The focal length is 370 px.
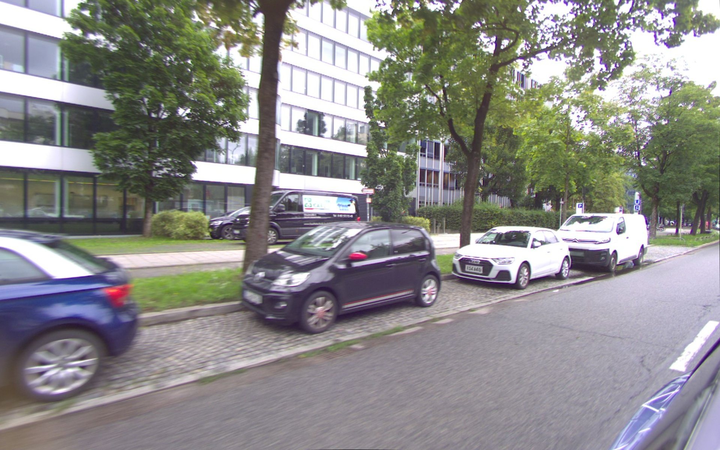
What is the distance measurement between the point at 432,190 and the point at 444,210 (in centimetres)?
601

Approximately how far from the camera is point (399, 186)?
2651 cm

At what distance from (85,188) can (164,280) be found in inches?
682

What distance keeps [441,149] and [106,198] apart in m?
32.7

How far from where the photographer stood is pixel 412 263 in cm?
624

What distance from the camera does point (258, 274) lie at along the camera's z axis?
17.7ft

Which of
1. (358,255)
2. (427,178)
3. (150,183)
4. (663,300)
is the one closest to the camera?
(358,255)

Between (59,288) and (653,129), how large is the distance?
35.8 metres

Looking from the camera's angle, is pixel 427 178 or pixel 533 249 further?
pixel 427 178

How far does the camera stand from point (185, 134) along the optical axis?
16955mm

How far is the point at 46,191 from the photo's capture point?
2085 centimetres

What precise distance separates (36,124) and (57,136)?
540cm

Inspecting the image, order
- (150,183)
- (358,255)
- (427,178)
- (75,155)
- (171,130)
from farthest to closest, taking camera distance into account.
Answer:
(427,178), (75,155), (150,183), (171,130), (358,255)

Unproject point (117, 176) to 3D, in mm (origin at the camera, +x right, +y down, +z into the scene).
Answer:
(-11107, -2002, 17394)

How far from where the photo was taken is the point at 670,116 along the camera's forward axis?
26.1 metres

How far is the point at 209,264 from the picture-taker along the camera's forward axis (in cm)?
927

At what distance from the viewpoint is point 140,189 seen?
17290 millimetres

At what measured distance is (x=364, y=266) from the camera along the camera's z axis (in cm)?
555

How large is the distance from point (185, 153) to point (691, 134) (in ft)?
105

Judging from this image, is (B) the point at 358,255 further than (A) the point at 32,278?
Yes

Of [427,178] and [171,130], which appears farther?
[427,178]

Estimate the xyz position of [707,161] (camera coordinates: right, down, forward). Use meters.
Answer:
(29.71, -4.81, 31.41)

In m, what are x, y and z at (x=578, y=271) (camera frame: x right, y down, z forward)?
(7.00, 1.53, 11.67)
